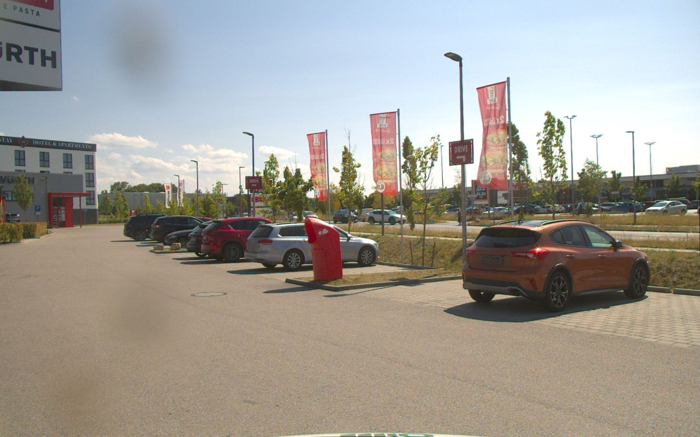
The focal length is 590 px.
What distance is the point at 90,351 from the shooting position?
23.6ft

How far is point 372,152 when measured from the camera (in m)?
29.3

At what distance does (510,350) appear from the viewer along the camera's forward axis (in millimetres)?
7072

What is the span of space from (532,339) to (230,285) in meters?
8.84

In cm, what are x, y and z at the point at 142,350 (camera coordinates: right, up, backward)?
(-262, -159, -722)

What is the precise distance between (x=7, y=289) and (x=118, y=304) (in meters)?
5.05

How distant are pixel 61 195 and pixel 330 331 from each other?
76738mm

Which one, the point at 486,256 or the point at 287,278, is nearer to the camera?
the point at 486,256

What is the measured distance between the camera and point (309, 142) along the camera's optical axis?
119ft

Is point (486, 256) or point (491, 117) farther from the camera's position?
point (491, 117)

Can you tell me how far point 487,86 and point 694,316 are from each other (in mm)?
15306

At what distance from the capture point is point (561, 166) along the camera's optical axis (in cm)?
1863

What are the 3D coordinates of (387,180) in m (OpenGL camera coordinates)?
(1.56, 1.61, -29.13)

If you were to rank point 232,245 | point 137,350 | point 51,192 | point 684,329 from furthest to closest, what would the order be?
point 51,192 → point 232,245 → point 684,329 → point 137,350

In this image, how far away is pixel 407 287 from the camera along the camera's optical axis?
536 inches

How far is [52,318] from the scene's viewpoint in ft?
32.2

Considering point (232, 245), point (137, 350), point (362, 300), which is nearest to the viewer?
point (137, 350)

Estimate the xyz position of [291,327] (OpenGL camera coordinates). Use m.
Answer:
(-0.96, -1.58, -8.69)

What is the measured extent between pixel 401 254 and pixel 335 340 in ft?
80.0

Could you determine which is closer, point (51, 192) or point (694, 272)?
point (694, 272)

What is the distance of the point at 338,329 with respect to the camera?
27.8 ft

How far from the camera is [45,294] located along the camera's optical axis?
43.3 ft

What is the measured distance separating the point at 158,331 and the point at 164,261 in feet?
51.4
